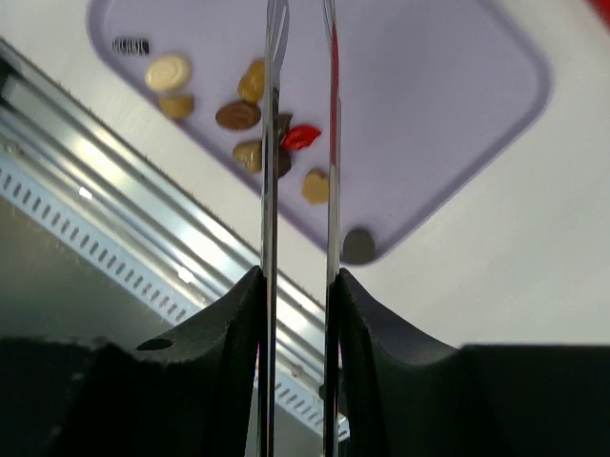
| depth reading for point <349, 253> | 32 centimeters. |
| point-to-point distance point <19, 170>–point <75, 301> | 14 centimeters. |
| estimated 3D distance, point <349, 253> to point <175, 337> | 25 centimeters. |
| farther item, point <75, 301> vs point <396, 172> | Point <75, 301>. |
